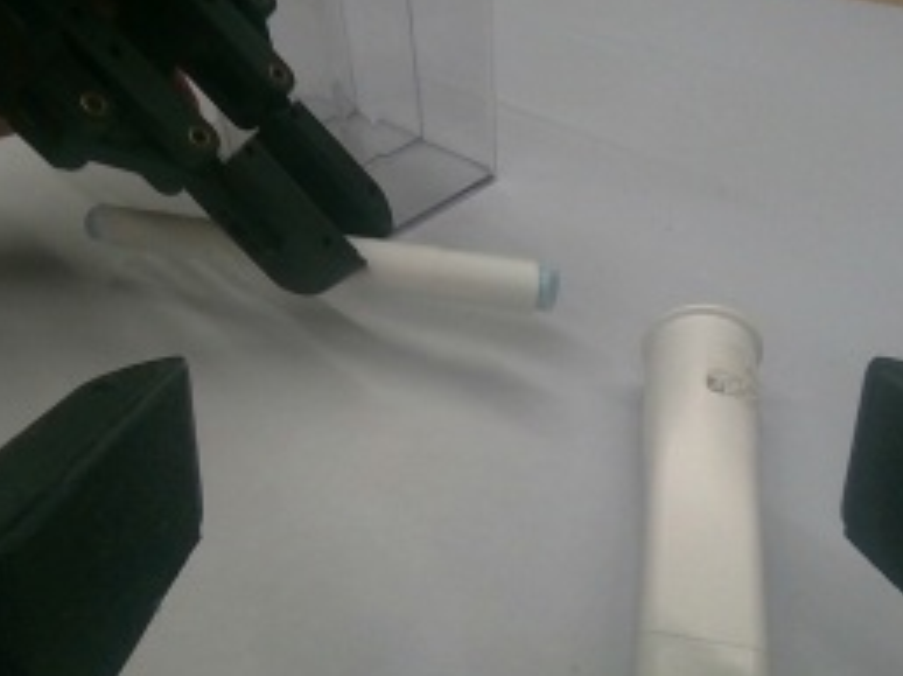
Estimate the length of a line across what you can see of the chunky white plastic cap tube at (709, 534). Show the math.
Physical span: about 1.8 cm
Edges: (649, 534), (757, 534)
Span in pixels = 757 - 649 = 108 px
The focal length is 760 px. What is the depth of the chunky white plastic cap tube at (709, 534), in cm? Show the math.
Depth = focal length * physical span / span in pixels = 760 * 1.8 / 108 = 12.7 cm
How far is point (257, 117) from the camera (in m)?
0.195
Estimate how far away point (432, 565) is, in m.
0.154
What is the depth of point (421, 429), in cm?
18.2
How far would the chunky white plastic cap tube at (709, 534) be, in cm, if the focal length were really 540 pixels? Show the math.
Depth = focal length * physical span / span in pixels = 540 * 1.8 / 108 = 9.0 cm
